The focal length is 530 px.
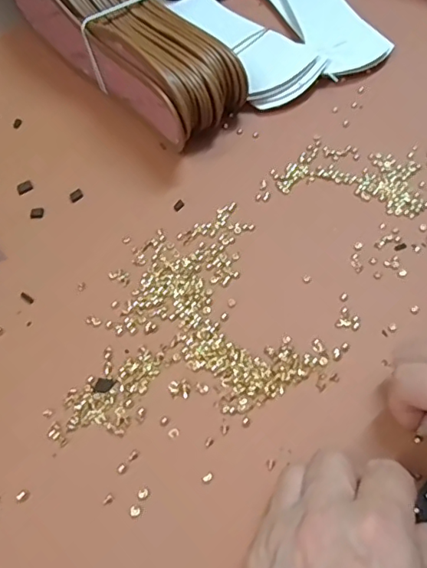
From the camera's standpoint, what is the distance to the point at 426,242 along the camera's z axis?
359 millimetres

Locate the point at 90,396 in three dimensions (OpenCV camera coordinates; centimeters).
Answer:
(-7.0, 6.3, 30.2)

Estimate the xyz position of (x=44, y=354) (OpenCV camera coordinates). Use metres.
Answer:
(-0.101, 0.042, 0.318)

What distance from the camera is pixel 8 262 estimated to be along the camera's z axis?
0.351m

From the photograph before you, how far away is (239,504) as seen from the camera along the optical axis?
274mm

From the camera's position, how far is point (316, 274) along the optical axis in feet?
1.140

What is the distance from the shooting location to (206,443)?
290mm

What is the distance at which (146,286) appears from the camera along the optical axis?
0.342 meters

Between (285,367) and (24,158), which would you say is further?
(24,158)

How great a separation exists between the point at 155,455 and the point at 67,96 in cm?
30.7

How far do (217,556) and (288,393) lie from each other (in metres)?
0.091

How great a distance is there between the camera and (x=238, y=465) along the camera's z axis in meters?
0.284

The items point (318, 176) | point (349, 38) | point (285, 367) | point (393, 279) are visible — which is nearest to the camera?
point (285, 367)

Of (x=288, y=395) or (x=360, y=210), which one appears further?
(x=360, y=210)

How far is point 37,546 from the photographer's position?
10.25 inches

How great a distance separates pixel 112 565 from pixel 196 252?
186 millimetres

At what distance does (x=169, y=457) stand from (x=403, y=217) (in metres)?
0.226

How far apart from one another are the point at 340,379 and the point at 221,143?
207mm

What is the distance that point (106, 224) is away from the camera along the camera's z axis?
37.0cm

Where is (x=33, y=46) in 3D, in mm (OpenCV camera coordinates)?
(-164, -217, 470)

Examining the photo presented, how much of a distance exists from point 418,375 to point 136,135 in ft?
0.901

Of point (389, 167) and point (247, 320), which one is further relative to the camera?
point (389, 167)

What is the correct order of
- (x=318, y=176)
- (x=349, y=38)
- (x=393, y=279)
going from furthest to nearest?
(x=349, y=38) → (x=318, y=176) → (x=393, y=279)
